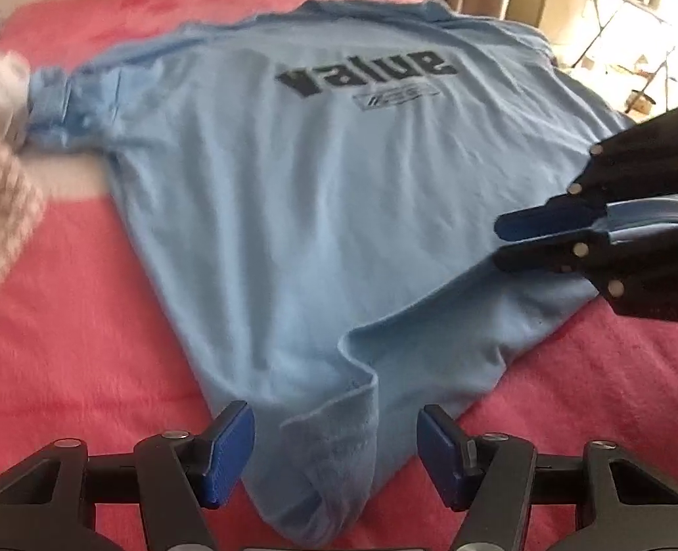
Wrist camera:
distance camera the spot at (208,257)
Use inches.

about 9.9 inches

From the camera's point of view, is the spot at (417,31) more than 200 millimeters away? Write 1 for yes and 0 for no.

1

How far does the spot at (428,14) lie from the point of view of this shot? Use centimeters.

about 51.0 centimeters

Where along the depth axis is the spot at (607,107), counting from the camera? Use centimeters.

about 42.6 centimeters

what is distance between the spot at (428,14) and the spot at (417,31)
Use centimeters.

about 3.9 centimeters

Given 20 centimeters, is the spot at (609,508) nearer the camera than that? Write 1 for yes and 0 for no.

1

